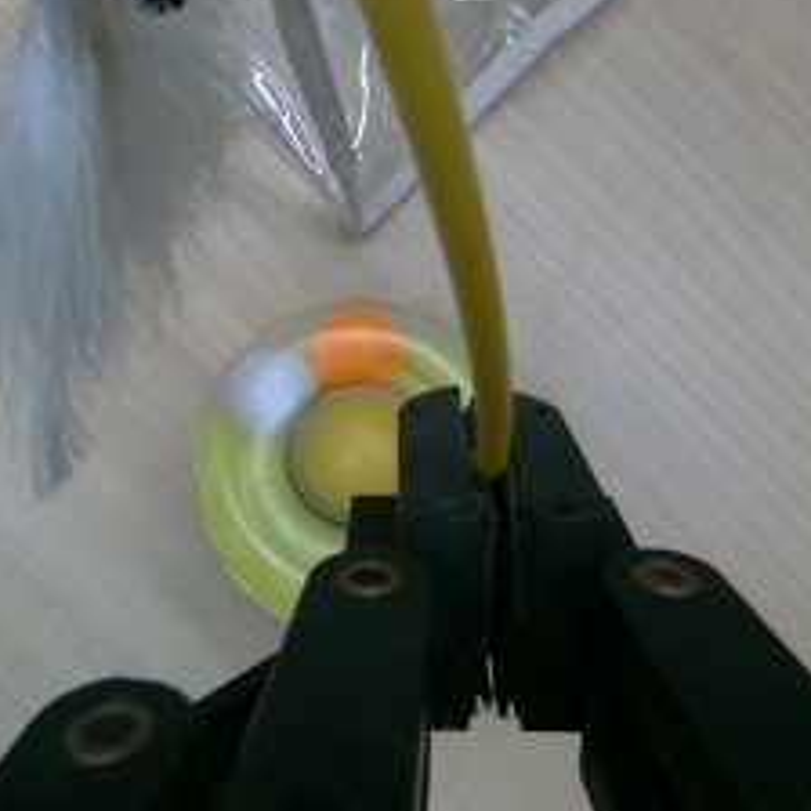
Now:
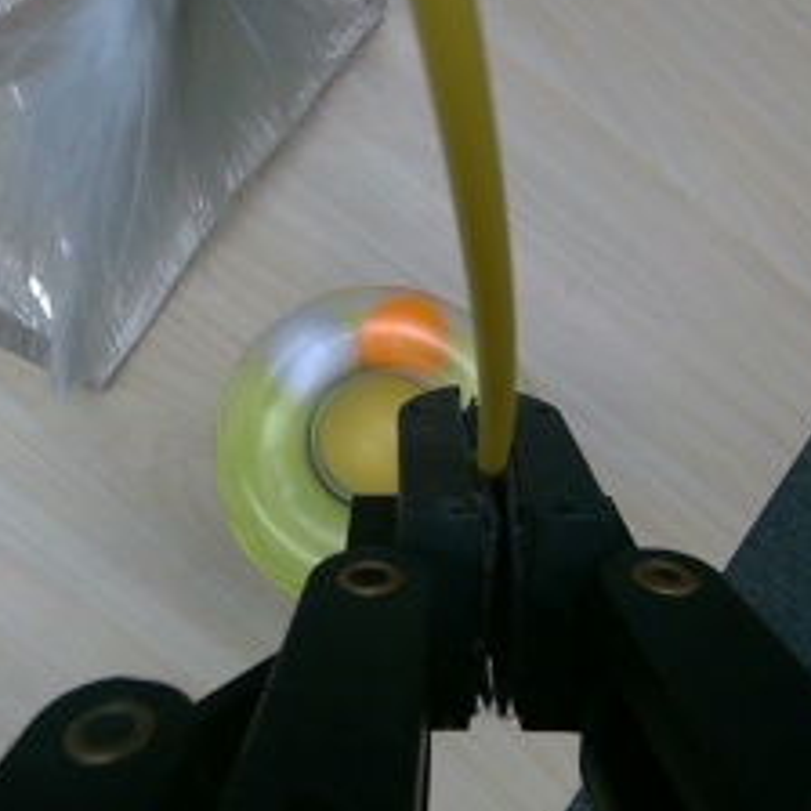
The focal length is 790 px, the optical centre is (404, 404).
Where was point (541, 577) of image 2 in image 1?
on the gripper
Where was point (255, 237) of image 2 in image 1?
[546, 107]
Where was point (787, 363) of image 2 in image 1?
out of view
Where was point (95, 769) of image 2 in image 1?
on the gripper
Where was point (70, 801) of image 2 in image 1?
on the gripper
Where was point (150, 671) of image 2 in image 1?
hidden
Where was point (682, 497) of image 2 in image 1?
out of view
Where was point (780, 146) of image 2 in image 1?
out of view
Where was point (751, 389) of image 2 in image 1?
out of view
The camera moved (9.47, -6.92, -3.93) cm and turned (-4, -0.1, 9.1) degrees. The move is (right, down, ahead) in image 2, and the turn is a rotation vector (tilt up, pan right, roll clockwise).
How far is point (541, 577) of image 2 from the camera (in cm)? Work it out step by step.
In image 1: it moves with the camera, so can't triangulate
Estimated depth ~ 8.0 cm
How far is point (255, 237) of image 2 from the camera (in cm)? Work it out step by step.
In image 1: (546, 107)
Lens distortion: small
Without the rotation = (546, 107) rotated by (4, 0.1, -9.1) degrees = (497, 23)
Shift in x = 497 - 255 = 242 px
Pixels from centre = 497 - 404 = 93 px
Depth = (focal length * move right - pixels from centre * move ahead) / shift = (790 * 9.47 - 93 * (-3.93)) / 242 = (7481.3 - (-365.49)) / 242 = 7846.79 / 242 = 32.4 cm
